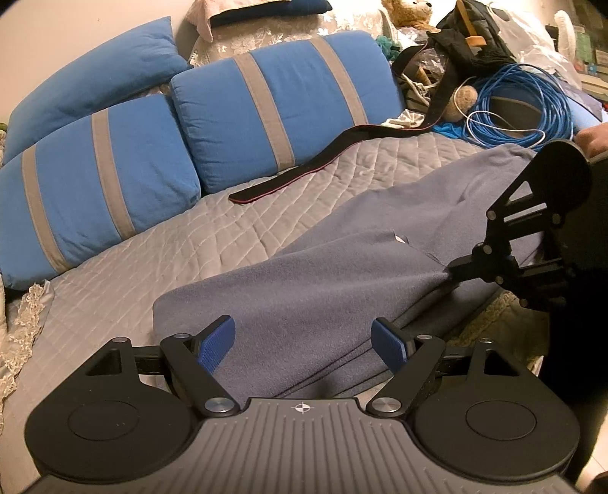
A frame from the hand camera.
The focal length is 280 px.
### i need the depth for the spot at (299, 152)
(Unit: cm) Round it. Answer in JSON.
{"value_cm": 63}

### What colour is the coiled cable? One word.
Blue

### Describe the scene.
A folded grey cloth lies on a quilted cover, with striped cushions leaning along the back. A coil of cable, a dark strap, a teddy bear and assorted bags are piled at the upper right. A gripper with two jaws is in the foreground, and another black device with a hand near it is at the right edge.

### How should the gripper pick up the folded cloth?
Pinch an edge and lift gently.

